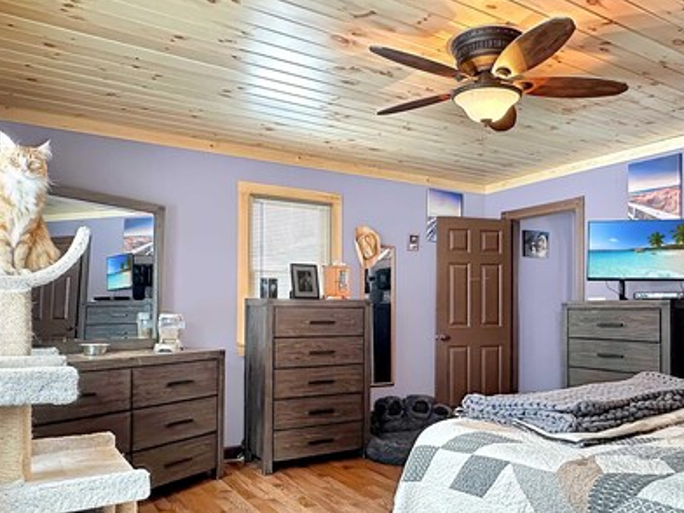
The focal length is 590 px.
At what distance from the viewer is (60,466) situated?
203cm

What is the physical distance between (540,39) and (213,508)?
2703 mm

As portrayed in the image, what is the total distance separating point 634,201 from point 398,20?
2.57m

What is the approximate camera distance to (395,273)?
491 cm

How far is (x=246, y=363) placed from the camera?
4.18 m

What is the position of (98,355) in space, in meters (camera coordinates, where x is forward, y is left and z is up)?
(3.38, 1.36, -0.56)

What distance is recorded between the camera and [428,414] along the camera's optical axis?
459 cm

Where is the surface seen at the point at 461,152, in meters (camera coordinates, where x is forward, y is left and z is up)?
(4.34, -0.89, 0.75)

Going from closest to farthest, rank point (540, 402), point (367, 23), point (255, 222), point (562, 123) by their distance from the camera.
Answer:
point (540, 402)
point (367, 23)
point (562, 123)
point (255, 222)

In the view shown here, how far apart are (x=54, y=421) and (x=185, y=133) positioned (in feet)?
6.51

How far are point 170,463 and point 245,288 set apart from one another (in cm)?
136

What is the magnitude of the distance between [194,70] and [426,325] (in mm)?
2913

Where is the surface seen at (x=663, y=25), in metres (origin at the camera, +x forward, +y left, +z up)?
(2.36, -1.30, 0.92)

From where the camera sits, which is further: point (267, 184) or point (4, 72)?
point (267, 184)

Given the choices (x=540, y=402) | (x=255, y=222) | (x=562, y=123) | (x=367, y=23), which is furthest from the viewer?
(x=255, y=222)

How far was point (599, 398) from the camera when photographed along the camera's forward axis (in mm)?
1916

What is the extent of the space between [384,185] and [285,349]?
1.73 meters

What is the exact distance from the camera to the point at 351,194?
15.7 ft

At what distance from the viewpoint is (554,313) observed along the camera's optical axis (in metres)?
5.36

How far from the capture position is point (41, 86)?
3225 mm

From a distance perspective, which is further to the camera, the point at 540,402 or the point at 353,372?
the point at 353,372

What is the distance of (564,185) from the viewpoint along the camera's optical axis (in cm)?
466
